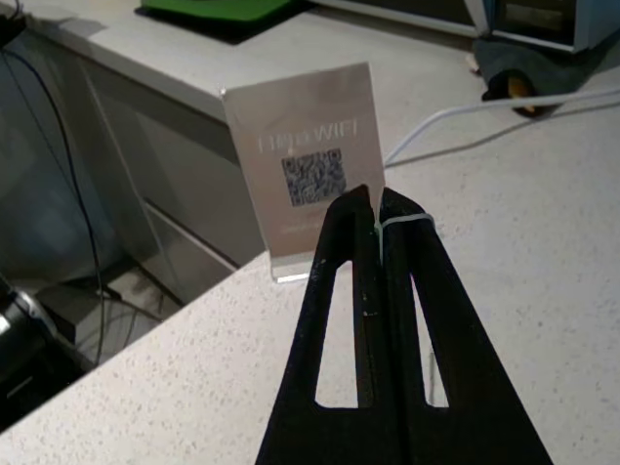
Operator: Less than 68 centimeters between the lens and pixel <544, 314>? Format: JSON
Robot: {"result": true}
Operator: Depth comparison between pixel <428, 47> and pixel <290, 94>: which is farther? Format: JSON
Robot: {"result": "pixel <428, 47>"}
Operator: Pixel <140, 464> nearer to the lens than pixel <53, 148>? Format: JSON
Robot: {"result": true}
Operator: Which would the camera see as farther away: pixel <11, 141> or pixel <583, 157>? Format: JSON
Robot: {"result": "pixel <11, 141>"}
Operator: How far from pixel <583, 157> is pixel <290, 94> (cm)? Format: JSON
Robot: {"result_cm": 27.2}
